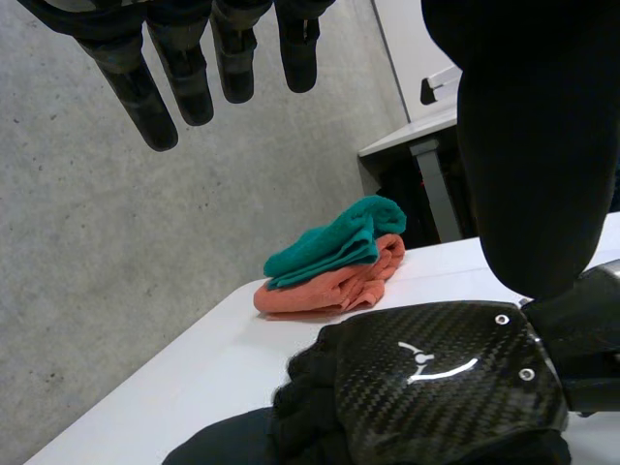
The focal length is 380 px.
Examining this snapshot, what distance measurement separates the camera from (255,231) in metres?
1.01

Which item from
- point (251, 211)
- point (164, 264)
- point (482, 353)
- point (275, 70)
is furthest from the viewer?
point (275, 70)

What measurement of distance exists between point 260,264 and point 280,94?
1.960 ft

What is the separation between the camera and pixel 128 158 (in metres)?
0.73

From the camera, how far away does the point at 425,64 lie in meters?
2.17

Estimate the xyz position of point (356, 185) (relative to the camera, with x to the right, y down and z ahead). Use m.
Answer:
(0.198, -0.216, 1.639)

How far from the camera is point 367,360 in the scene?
174 mm

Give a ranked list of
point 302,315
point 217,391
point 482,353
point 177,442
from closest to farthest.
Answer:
point 482,353 < point 177,442 < point 217,391 < point 302,315

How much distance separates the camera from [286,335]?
22.02 inches

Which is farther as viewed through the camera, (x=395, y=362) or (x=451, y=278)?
(x=451, y=278)

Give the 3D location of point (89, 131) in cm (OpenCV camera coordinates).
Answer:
(-39.4, -18.6, 67.2)

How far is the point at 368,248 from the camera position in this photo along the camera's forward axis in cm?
53.8

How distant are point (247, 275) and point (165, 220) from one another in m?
0.26

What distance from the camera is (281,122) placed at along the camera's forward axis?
1.22 m

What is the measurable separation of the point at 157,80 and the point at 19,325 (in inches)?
21.69

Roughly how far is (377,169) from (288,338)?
148.0cm

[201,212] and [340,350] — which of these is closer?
[340,350]

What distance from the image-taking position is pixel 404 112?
2.43 metres

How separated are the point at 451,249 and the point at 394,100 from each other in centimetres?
203.5

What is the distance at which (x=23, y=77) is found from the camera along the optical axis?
0.60 meters

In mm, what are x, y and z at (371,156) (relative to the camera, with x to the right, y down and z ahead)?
(294, -386, 1850)

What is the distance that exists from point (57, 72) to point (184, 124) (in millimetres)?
266
